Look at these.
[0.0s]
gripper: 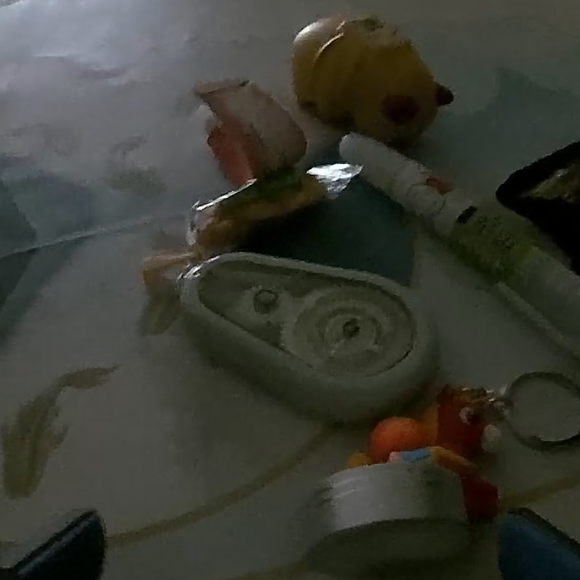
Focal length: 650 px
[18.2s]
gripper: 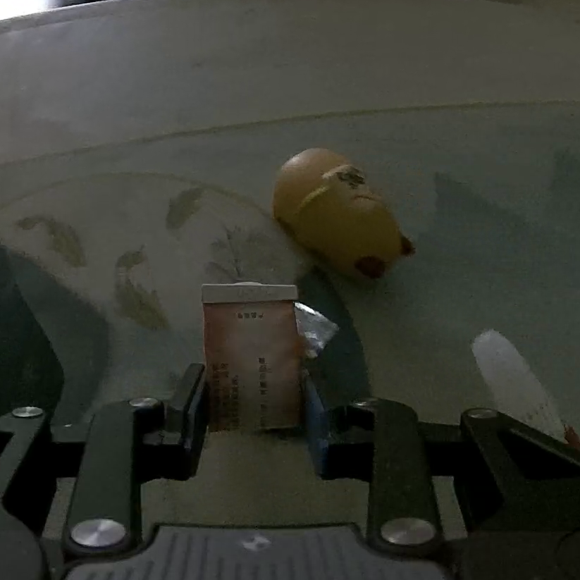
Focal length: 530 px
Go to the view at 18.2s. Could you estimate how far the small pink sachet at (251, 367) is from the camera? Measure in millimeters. Somewhere near 151 mm.
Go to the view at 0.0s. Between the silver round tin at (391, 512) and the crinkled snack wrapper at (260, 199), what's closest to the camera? The silver round tin, by the look of it.
